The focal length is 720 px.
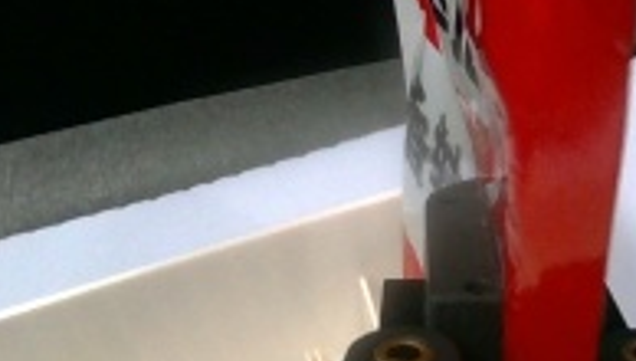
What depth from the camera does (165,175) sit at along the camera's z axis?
1.418m

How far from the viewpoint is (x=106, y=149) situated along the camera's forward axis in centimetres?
150.0

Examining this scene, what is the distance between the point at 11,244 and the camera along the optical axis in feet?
1.358

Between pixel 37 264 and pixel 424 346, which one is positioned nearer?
pixel 424 346

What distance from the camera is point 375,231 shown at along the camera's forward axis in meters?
0.274

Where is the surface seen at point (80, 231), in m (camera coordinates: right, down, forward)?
(-0.129, 0.029, 0.414)

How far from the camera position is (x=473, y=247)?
8.6 centimetres

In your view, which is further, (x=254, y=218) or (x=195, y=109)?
(x=195, y=109)

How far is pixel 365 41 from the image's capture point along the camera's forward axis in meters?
1.351

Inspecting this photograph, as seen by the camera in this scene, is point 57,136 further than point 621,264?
Yes

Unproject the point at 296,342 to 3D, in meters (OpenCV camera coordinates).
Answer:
(-0.008, 0.068, 0.302)

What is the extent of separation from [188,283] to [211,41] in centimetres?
106.6

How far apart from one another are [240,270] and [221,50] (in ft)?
3.538

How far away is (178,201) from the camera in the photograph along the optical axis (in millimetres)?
419

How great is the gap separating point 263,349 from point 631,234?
0.191 meters

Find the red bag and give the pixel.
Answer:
(532, 63)

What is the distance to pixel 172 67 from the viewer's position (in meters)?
1.312

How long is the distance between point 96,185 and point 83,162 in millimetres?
81
